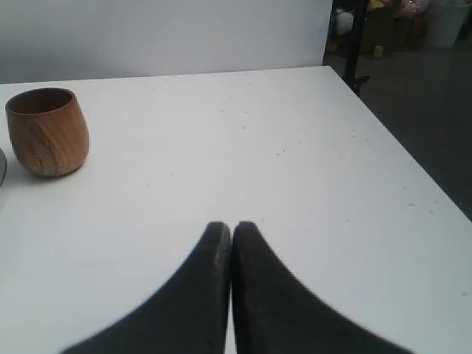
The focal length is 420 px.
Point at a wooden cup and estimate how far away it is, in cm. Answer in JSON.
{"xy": [47, 132], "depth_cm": 41.1}
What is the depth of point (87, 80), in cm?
66.9
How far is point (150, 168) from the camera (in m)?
0.466
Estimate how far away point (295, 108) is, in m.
0.590
